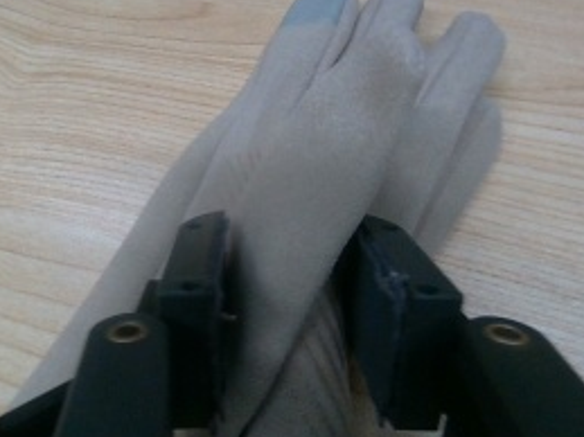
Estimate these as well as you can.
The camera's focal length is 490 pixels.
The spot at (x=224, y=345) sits 7.8 cm from the camera.
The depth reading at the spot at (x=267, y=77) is 13.3 cm.
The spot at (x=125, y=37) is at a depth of 16.6 cm.
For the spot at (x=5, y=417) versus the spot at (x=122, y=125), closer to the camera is the spot at (x=5, y=417).
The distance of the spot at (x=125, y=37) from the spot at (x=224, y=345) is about 13.0 cm.
